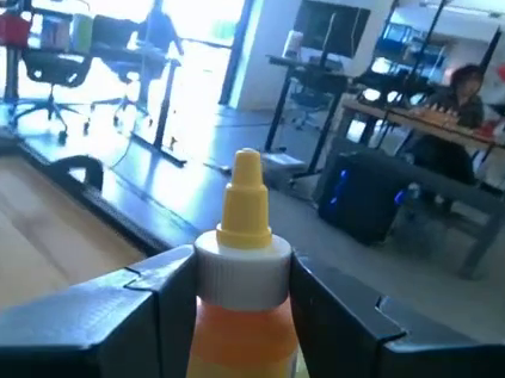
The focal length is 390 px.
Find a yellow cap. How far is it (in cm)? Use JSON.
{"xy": [244, 233], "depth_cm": 9.8}
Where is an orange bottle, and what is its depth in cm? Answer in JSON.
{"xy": [241, 367], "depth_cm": 9.5}
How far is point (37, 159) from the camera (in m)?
0.591
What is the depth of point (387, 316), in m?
0.066
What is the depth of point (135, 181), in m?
2.669
